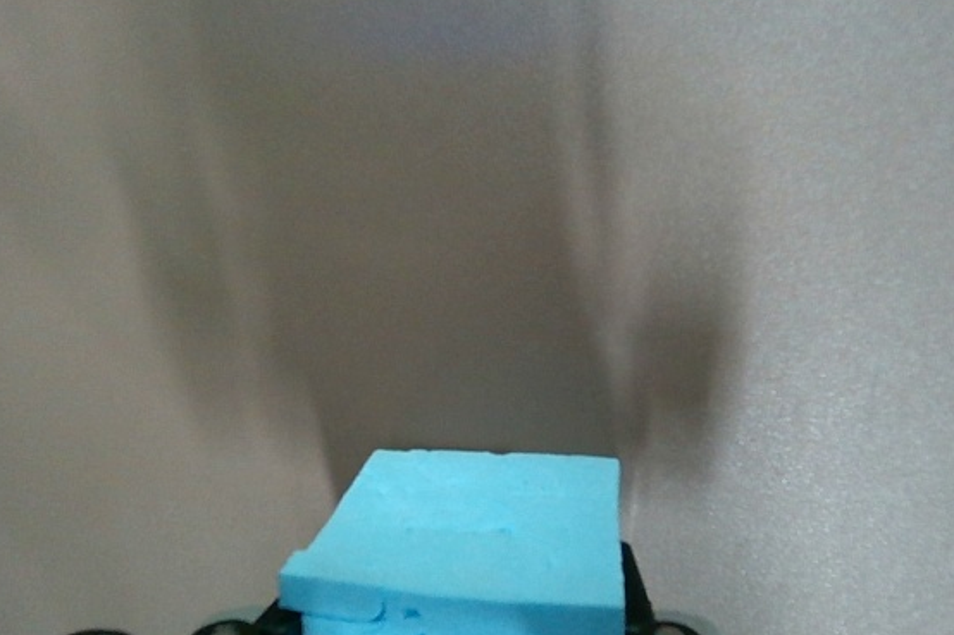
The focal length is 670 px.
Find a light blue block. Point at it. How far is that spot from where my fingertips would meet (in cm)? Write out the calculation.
Where the fingertips would meet: pixel (478, 595), depth ≈ 16.4 cm
Light blue block: pixel (455, 592), depth ≈ 11.2 cm
Forward = object depth − fingertip depth = 11.2 − 16.4 = -5.2 cm
Right of the fingertips ≈ -0.1 cm
Down from the fingertips ≈ -2.0 cm
Distance = √(forward² + right² + down²) = √((-5.2)² + (-0.1)² + (-2.0)²) = 5.6 cm
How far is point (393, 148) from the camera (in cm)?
15.0
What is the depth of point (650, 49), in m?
0.135
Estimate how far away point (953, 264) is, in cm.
13.5
